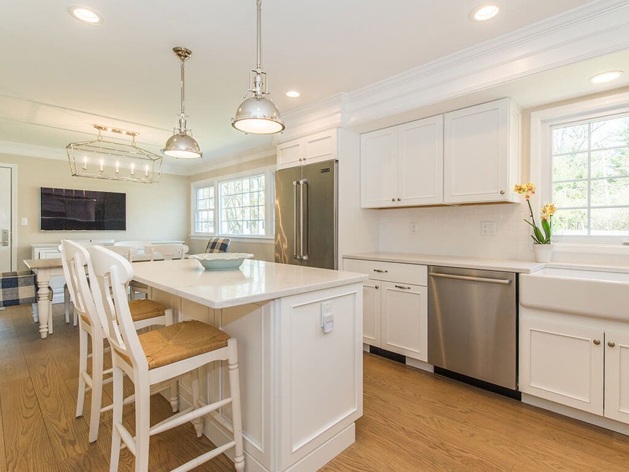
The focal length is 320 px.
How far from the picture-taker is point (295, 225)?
11.5 feet

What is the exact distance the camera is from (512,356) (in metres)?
2.16

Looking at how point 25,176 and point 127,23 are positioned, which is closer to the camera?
point 127,23

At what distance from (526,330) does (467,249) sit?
0.98 meters

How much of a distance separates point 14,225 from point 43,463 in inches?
182

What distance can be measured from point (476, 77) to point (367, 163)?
124 centimetres

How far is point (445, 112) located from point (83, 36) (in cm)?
273

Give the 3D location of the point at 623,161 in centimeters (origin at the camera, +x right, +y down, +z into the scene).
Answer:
(226, -54, 236)

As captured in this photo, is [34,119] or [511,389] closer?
[511,389]

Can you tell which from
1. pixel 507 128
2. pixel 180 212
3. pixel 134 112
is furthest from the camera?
pixel 180 212

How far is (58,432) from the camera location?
6.03 feet

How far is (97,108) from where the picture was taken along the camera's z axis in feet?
11.4

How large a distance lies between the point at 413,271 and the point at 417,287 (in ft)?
0.44

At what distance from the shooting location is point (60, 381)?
8.00 ft

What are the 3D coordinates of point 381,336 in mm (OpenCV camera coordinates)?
(599, 903, 2904)

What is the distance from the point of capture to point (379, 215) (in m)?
3.61

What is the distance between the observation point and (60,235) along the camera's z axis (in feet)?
17.0

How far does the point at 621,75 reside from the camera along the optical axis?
82.9 inches

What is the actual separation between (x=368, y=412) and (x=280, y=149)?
284cm

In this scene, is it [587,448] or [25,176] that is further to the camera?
[25,176]

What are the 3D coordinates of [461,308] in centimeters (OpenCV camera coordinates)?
(109, 53, 239)

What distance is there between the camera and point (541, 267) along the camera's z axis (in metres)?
2.38

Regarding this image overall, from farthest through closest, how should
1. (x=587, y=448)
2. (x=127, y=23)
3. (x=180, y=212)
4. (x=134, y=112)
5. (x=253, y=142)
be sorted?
(x=180, y=212) > (x=253, y=142) > (x=134, y=112) > (x=127, y=23) > (x=587, y=448)
